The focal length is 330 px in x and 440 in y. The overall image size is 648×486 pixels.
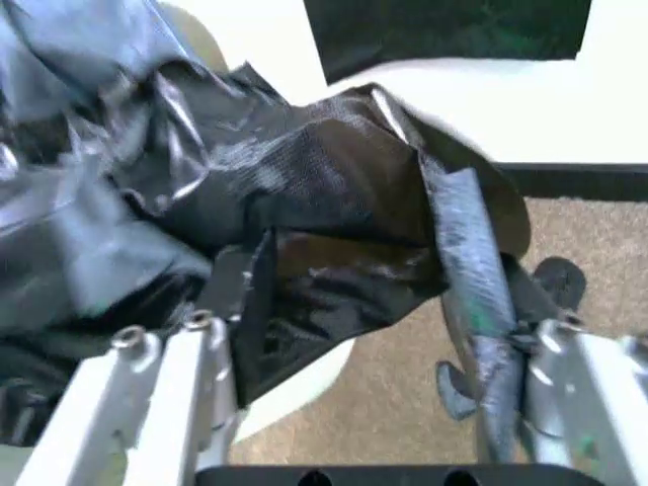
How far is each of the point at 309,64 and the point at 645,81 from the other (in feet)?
1.402

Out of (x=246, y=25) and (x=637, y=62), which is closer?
(x=637, y=62)

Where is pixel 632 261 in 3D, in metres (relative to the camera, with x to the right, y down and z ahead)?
(0.418, 0.018, 0.433)

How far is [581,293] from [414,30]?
0.343 metres

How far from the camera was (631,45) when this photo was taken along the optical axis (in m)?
0.355

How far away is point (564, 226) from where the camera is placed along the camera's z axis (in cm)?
48.4

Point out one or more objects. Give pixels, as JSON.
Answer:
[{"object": "bag", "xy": [303, 213]}]

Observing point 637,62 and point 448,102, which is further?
point 448,102

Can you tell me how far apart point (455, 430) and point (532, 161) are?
0.317 meters

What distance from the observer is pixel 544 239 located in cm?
48.6

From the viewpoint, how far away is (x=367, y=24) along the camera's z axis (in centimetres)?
41.8

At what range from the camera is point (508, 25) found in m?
0.358

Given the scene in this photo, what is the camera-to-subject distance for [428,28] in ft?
1.299

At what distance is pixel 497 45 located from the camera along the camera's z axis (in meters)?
0.376

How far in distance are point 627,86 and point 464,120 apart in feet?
0.593

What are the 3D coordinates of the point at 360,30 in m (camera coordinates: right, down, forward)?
(0.052, -0.208, 0.425)

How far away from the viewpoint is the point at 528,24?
1.146 feet
